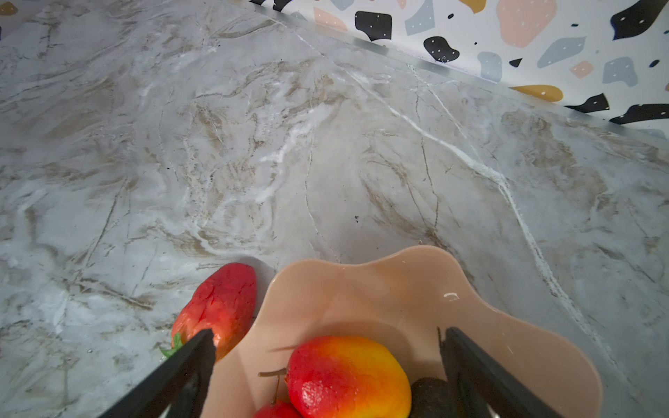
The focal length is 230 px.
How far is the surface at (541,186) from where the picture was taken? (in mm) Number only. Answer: 247
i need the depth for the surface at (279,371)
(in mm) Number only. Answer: 168
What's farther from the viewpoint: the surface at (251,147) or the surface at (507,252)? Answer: surface at (251,147)
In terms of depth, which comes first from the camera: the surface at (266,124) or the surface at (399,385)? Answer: surface at (399,385)
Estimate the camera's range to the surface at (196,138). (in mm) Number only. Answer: 274
